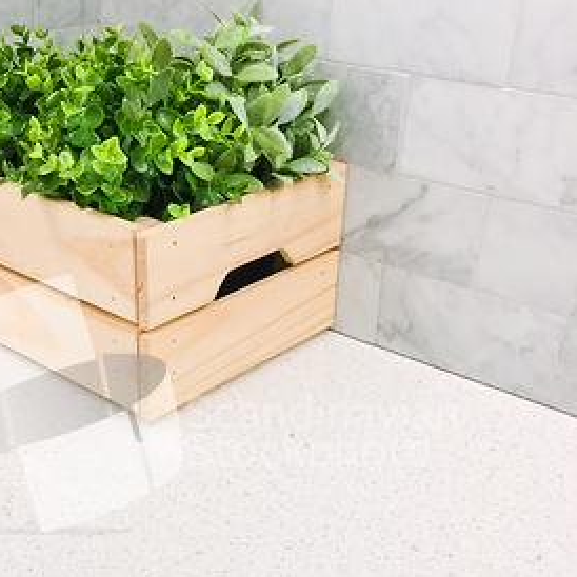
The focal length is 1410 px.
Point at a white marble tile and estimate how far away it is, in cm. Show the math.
Location: (424, 17)
Edge pixels: (333, 9), (514, 26)
Size in pixels = sqrt((514 - 333)^2 + (26 - 9)^2) = 182 px
True size ≈ 13.2 cm
Depth = focal length * true size / size in pixels = 1410 * 13.2 / 182 = 102.3 cm
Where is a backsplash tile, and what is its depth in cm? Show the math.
Location: (472, 335)
Edge pixels: (382, 300), (561, 371)
Size in pixels = sqrt((561 - 382)^2 + (371 - 300)^2) = 193 px
True size ≈ 14.8 cm
Depth = focal length * true size / size in pixels = 1410 * 14.8 / 193 = 108.1 cm
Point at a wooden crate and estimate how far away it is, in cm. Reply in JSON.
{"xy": [125, 281], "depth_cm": 98.6}
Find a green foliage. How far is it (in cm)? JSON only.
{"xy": [133, 114], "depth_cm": 97.2}
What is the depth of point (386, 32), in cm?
104.9
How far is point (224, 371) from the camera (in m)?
1.076
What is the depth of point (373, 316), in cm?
114.4
